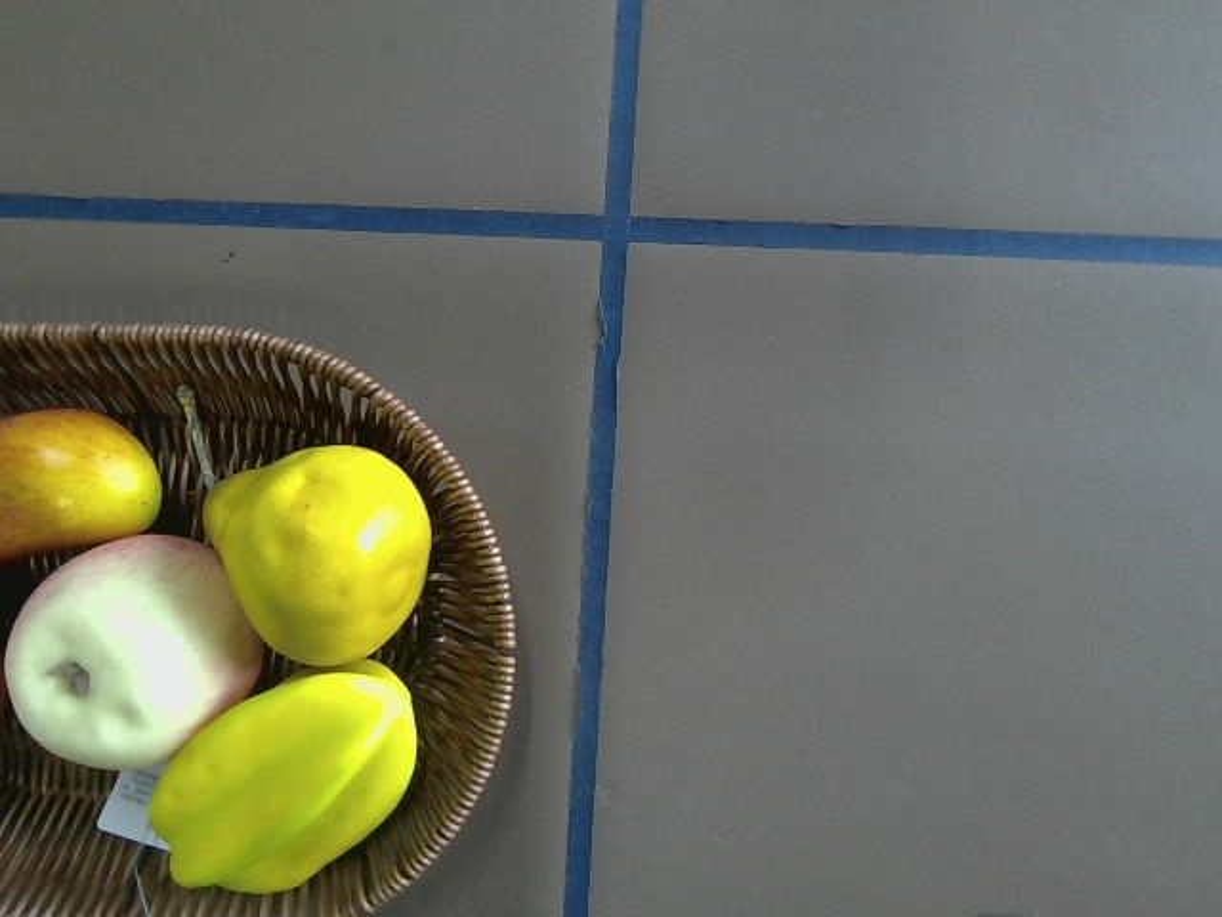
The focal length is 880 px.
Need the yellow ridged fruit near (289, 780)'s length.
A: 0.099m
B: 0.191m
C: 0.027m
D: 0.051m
A: 0.099m
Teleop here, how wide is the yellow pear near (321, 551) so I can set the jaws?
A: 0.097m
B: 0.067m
B: 0.067m
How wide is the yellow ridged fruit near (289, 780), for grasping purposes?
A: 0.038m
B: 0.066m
B: 0.066m
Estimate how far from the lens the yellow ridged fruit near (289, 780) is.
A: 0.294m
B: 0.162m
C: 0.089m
A: 0.294m
